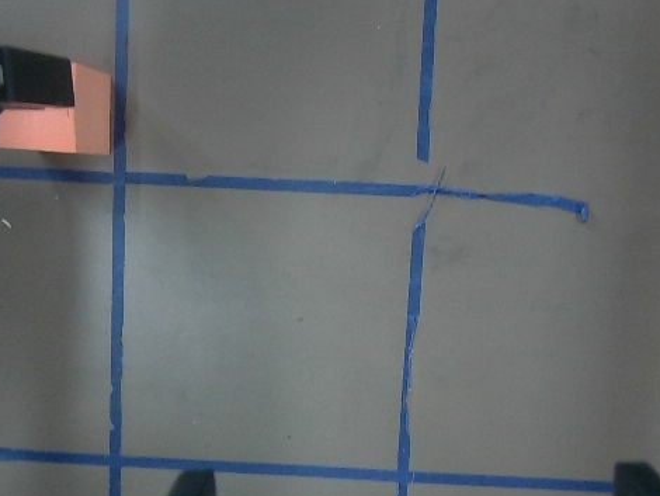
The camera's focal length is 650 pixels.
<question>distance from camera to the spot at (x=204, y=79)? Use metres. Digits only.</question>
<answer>0.520</answer>
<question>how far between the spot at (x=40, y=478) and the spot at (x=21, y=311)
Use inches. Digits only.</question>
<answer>5.7</answer>
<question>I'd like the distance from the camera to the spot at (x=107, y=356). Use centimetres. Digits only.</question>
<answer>54.8</answer>
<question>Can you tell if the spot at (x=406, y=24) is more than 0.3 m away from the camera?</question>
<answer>yes</answer>
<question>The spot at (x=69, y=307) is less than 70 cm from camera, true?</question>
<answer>yes</answer>
